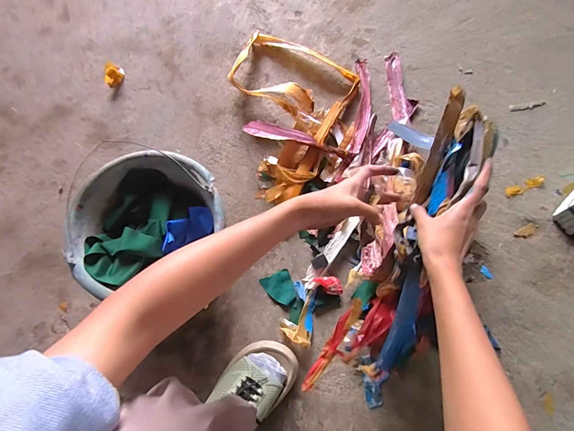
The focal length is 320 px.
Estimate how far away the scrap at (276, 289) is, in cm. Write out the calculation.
Edges: (273, 273), (287, 306)
True span: about 6.9 cm
Apparent span = sqrt((287 - 273)^2 + (306 - 273)^2) = 36 px
Depth = focal length * true span / apparent span = 320 * 6.9 / 36 = 61.3 cm
